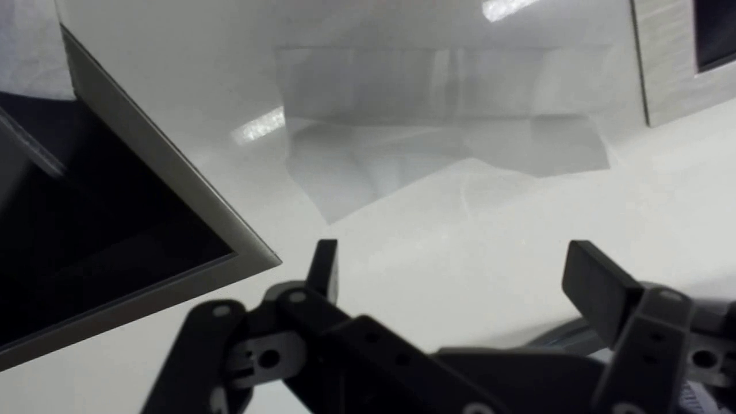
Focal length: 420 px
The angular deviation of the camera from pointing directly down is 39°.
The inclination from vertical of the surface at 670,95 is 89°.
